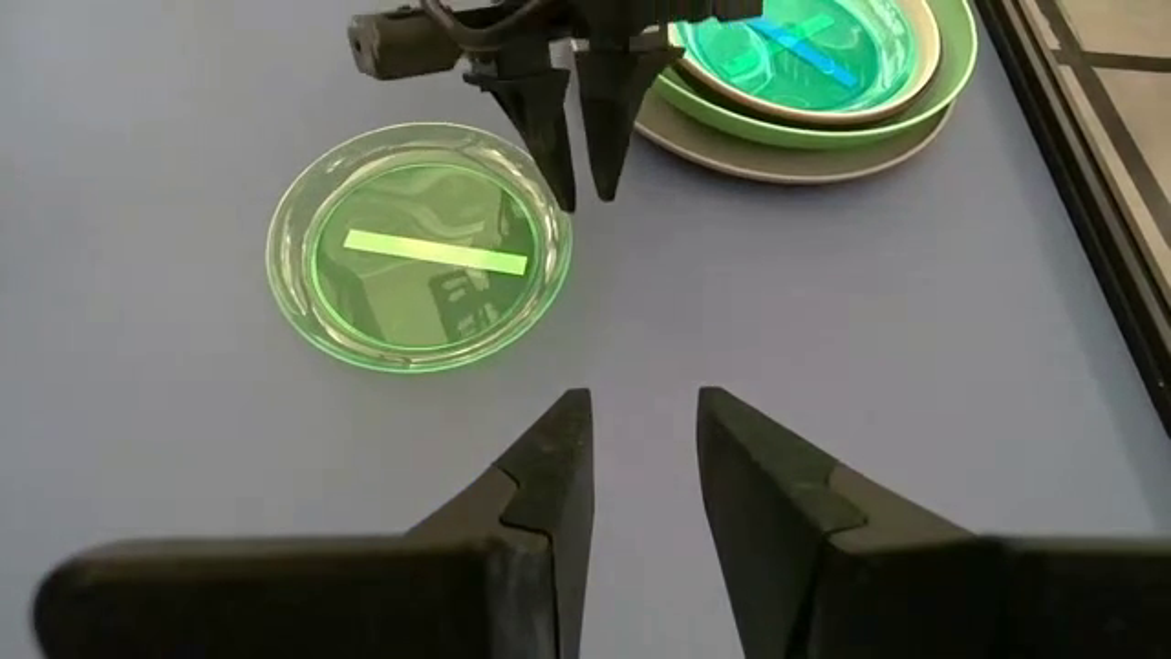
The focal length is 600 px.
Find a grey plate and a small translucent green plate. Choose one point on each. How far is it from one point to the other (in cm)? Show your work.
Grey plate: pixel (754, 162), depth ≈ 35.0 cm
Small translucent green plate: pixel (421, 240), depth ≈ 32.4 cm
Gap in the image plane ≈ 19.5 cm
Depth gap = 35.0 - 32.4 = 2.6 cm
Distance = √(gap in the image plane² + depth gap²) = √(19.5² + 2.6²) = 19.7 cm
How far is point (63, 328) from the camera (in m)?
0.287
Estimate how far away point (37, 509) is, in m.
0.250
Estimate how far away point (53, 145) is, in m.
0.336
